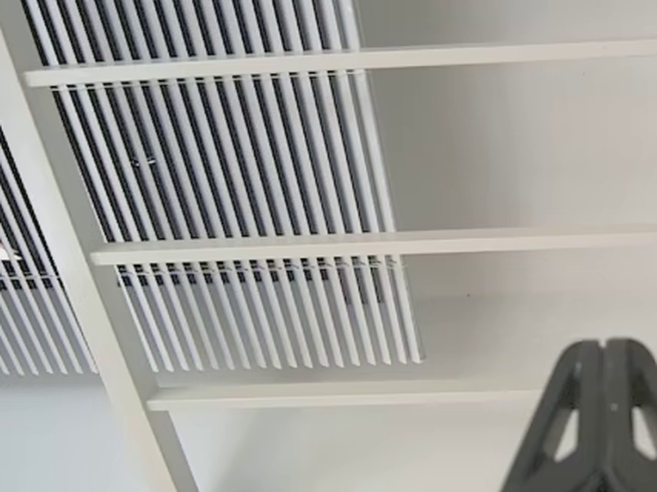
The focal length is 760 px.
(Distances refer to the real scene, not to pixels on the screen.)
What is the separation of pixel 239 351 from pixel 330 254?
0.286 meters

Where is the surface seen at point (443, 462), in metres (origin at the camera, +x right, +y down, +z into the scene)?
(0.150, 0.297, 1.023)

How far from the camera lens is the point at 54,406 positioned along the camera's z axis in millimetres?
1292

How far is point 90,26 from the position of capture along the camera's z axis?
891 mm

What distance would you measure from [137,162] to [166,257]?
11.4 cm

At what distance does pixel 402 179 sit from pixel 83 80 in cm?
38.4

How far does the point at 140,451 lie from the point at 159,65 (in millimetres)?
486

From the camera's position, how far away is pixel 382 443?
1063mm

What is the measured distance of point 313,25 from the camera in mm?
820

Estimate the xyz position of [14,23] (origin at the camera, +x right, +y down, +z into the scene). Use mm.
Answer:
(-286, -209, 852)

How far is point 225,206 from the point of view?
944 mm

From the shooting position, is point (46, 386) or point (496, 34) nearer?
point (496, 34)

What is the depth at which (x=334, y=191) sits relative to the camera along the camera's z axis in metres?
0.896

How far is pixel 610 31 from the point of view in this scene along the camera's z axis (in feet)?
2.901

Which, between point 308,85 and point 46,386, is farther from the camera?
point 46,386

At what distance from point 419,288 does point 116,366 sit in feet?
1.273

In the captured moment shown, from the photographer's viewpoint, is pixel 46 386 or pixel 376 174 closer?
pixel 376 174

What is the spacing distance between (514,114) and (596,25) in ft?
0.500

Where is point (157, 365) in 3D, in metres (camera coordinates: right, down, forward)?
(-0.216, 0.161, 1.106)

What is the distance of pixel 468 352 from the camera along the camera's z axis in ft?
3.493

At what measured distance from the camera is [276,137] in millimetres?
887
